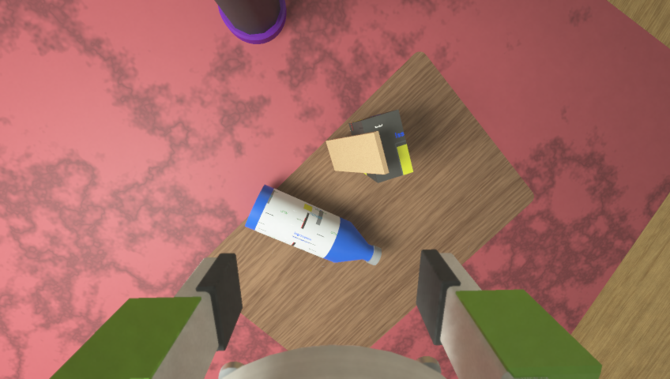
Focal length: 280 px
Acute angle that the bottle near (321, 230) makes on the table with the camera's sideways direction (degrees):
26
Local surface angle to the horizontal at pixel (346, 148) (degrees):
71
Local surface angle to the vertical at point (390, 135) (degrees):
90
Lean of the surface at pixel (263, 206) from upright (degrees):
68
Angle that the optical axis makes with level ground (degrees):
77
